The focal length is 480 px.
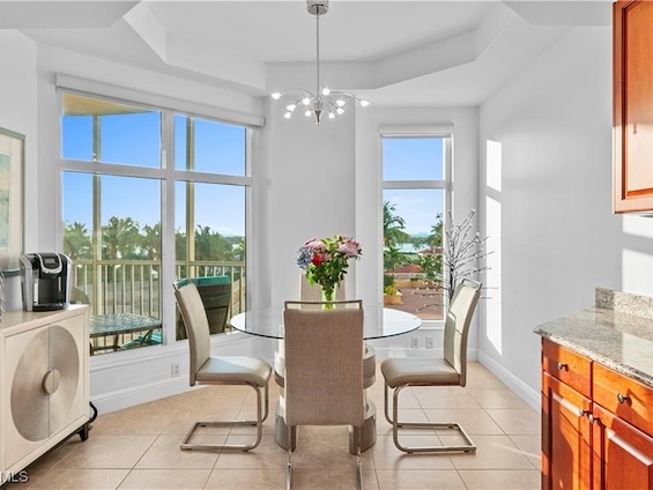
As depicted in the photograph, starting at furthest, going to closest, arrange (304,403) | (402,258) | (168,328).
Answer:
(402,258) → (168,328) → (304,403)

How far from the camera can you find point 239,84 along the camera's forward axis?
4.30 meters

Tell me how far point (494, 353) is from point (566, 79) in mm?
2523

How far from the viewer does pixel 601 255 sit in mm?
2880

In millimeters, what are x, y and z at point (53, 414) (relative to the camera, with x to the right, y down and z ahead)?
(-1578, 979, 2757)

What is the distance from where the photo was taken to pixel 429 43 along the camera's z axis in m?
3.97

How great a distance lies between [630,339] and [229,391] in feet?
10.1

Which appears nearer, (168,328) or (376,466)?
(376,466)

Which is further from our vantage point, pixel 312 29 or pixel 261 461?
pixel 312 29

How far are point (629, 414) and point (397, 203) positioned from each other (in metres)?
3.62

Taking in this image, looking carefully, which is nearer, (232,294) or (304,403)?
(304,403)

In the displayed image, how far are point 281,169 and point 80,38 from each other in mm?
1969

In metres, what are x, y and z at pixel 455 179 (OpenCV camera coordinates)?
(1.33, -0.67, 4.98)

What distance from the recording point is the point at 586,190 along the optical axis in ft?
9.92

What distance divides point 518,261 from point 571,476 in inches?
89.4

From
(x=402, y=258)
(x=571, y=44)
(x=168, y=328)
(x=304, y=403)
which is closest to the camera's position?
(x=304, y=403)

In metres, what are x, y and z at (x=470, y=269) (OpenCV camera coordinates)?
(1.42, 0.24, 4.77)

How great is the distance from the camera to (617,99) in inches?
88.4

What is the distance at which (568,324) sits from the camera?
228 cm

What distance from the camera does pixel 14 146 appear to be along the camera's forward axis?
304 centimetres

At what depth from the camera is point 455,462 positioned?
2.83 metres

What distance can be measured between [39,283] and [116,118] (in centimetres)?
161

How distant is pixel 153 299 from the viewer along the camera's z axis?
4.09 meters
